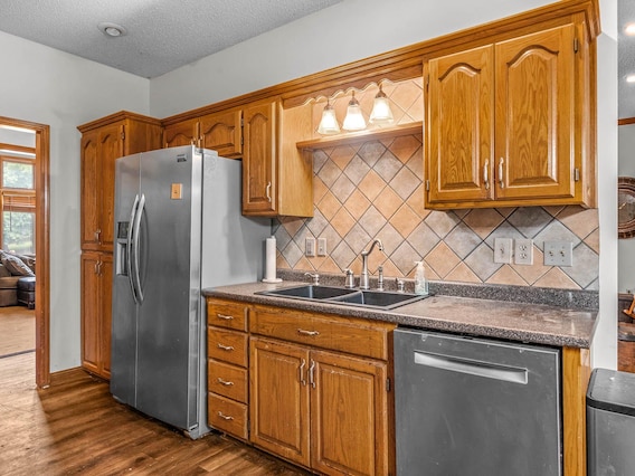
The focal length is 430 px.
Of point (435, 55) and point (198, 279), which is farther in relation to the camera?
point (198, 279)

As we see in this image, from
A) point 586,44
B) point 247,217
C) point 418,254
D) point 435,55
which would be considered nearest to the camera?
point 586,44

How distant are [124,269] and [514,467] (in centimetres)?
250

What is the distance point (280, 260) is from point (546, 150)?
6.18 feet

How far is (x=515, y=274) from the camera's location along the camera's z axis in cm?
210

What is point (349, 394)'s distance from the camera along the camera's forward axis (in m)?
1.91

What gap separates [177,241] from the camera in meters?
2.52

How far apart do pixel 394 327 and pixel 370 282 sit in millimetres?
787

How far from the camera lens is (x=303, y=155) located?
2.85 metres

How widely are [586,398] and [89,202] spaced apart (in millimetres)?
3585

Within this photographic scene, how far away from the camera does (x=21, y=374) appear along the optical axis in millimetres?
3624

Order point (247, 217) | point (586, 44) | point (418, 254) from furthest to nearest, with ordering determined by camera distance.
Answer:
point (247, 217), point (418, 254), point (586, 44)

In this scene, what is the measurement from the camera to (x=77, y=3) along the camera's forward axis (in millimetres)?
2866

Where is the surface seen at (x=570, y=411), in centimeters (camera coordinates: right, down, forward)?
(82, 56, 138)

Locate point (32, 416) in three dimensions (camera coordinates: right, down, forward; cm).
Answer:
(-184, 115, 280)

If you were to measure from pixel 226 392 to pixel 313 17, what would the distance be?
253cm

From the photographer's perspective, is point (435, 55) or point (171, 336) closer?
point (435, 55)

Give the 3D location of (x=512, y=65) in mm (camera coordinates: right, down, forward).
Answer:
(822, -727, 1806)

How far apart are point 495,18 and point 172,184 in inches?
78.5

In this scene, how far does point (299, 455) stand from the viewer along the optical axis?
2.09 metres

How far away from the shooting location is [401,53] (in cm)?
213

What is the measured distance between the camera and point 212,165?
2.60 metres
